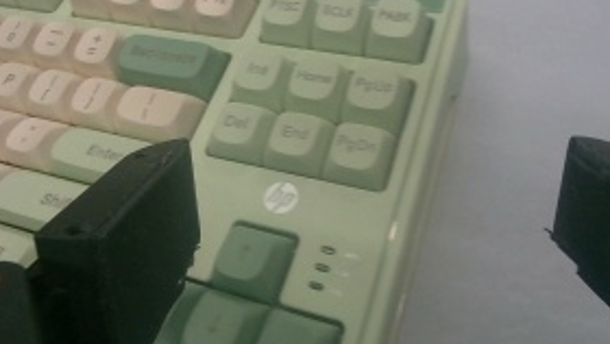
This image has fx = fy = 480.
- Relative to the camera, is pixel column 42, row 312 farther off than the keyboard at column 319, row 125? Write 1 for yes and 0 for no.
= 0
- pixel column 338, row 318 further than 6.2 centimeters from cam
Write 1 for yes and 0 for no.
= 1
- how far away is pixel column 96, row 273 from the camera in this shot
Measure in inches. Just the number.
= 2.7
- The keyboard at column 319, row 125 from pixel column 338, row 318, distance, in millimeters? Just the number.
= 54
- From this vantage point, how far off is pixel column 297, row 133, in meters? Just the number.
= 0.139
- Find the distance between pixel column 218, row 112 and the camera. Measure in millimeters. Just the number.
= 155
